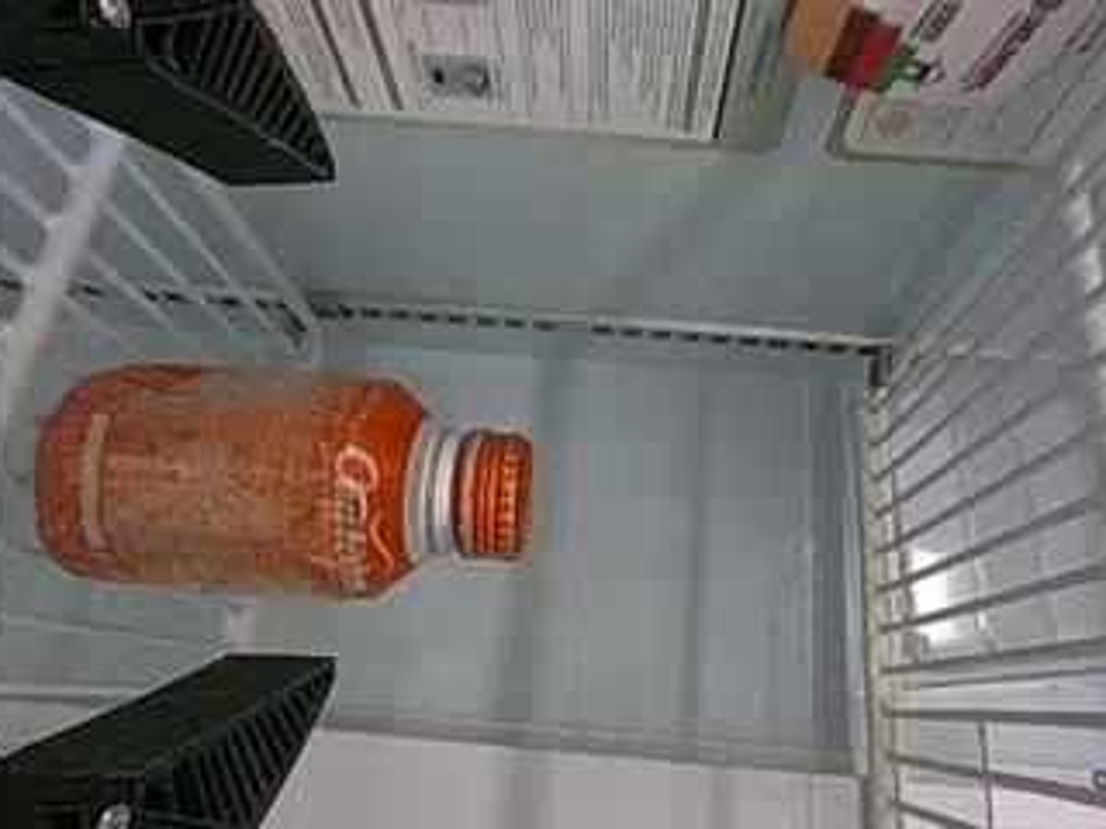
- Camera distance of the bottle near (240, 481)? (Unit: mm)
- Looks like 193 millimeters.
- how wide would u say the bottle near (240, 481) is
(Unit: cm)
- Close to 6.2 centimeters.
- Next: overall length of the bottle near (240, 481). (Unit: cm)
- About 13.0 centimeters.
